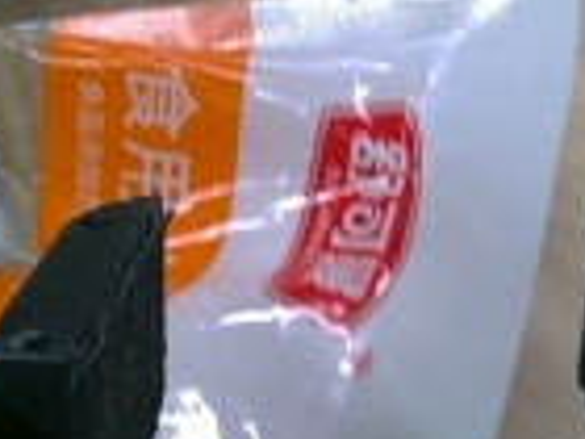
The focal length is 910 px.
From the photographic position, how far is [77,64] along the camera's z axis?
167 millimetres

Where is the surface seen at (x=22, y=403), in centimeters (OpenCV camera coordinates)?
(-2.1, 1.4, 7.1)

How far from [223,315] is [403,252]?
0.034m

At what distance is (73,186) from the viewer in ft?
0.564

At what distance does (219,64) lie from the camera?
164mm

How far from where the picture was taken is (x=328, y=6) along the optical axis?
164 millimetres

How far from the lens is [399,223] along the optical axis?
0.525 ft

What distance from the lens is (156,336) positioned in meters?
0.100

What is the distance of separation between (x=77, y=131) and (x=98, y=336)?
10.1 centimetres

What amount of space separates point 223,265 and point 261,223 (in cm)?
1.0

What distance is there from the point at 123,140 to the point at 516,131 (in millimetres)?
71

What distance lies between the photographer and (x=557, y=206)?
8.18 inches

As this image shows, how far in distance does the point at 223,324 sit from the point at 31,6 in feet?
0.502

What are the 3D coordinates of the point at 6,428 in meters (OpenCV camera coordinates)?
(-0.023, 0.016, 0.072)

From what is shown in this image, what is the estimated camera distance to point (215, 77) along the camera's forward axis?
164 mm

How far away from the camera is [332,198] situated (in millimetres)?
162

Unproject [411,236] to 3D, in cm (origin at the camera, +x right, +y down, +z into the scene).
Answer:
(2.1, 0.3, 16.0)
